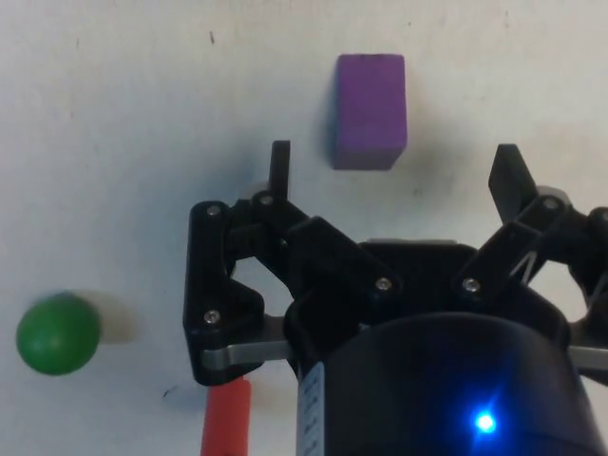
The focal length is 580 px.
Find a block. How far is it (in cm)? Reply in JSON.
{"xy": [372, 118], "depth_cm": 24.0}
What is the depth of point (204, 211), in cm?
17.7
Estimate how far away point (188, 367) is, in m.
0.380
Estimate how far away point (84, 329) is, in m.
0.323
